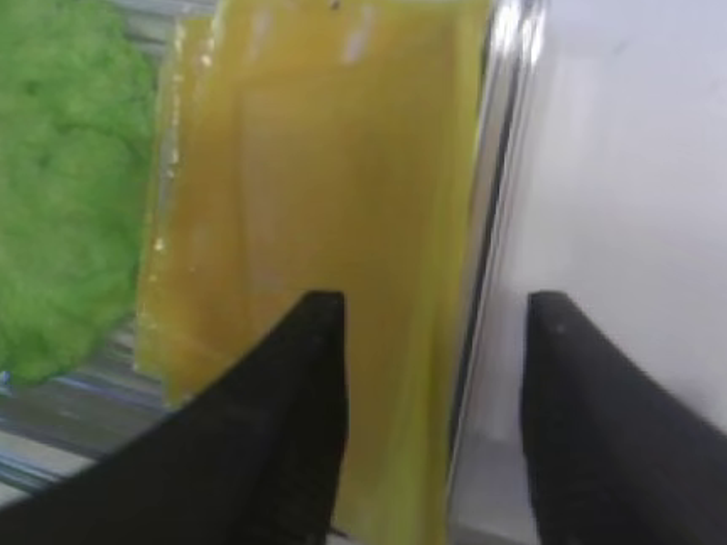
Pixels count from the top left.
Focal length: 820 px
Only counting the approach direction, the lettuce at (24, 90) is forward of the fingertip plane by 9.5 cm.
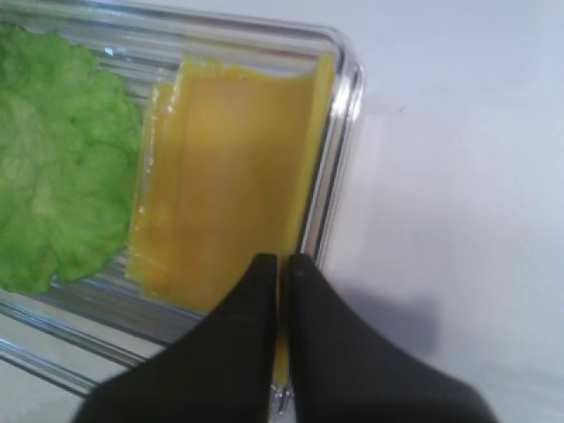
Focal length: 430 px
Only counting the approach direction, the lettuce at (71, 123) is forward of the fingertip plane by 8.7 cm.
